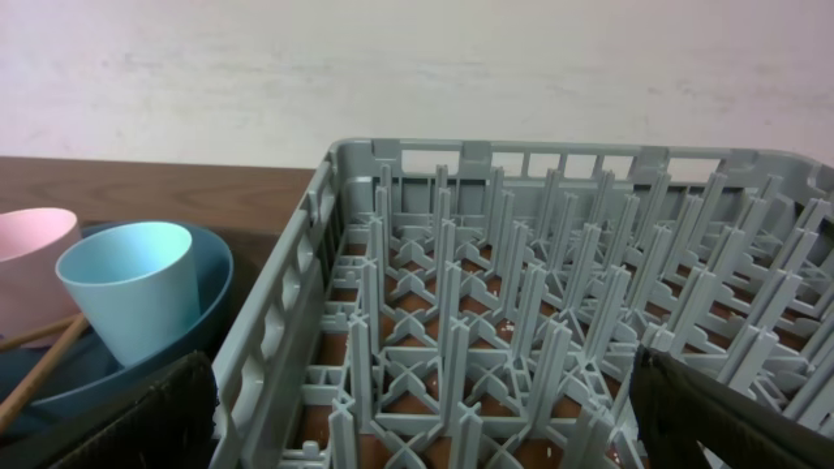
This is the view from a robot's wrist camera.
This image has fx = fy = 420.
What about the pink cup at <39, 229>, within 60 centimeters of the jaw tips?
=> yes
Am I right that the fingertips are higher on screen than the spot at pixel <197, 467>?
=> yes
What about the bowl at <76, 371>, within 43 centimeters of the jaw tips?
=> yes
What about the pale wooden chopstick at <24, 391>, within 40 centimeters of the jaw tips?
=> yes
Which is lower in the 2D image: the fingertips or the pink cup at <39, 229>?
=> the fingertips
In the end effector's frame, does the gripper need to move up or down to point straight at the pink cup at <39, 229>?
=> down
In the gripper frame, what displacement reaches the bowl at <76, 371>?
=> 23.4 centimeters left; 13.7 centimeters down; 15.0 centimeters forward
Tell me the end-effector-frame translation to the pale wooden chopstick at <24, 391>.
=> 20.1 centimeters left; 9.4 centimeters down; 9.0 centimeters forward
